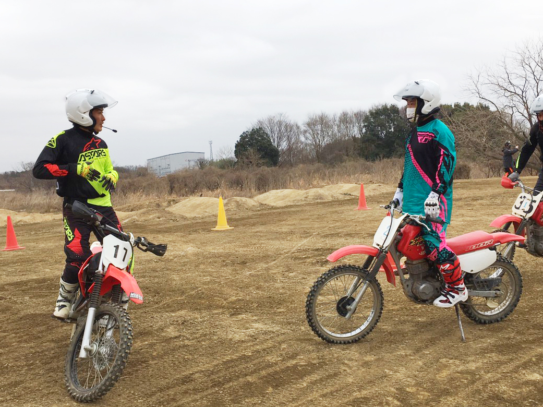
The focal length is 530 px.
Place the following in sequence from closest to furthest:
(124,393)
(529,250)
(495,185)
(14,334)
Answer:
1. (124,393)
2. (14,334)
3. (529,250)
4. (495,185)

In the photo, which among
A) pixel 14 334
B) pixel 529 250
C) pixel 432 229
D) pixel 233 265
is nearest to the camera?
pixel 432 229

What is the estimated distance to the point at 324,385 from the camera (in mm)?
4176

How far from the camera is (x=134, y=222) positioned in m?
20.0

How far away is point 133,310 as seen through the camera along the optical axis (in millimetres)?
6739

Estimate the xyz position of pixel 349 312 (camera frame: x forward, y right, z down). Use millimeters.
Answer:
(5057, 738, 1035)

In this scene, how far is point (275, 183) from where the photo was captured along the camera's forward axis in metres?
36.6

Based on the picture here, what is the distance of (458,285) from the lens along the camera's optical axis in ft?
16.7

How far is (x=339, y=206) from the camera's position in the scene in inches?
810

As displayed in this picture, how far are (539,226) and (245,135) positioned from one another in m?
49.7

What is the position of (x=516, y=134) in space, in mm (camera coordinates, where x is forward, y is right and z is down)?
(33799, 15588, -4404)

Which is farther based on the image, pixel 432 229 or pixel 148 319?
pixel 148 319

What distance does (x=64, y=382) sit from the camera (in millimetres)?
4458

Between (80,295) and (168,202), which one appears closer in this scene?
(80,295)

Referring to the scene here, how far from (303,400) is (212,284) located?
4.40 meters

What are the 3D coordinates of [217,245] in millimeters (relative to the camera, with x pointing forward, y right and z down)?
(12349, -1251, 969)

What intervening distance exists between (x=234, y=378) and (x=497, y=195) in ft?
57.2

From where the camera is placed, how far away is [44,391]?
4.34 meters

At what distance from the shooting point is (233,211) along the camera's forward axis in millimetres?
21787

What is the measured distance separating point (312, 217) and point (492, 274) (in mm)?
11666

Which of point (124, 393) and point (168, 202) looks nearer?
point (124, 393)

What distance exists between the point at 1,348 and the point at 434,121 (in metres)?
4.82

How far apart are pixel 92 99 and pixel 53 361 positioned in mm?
2477
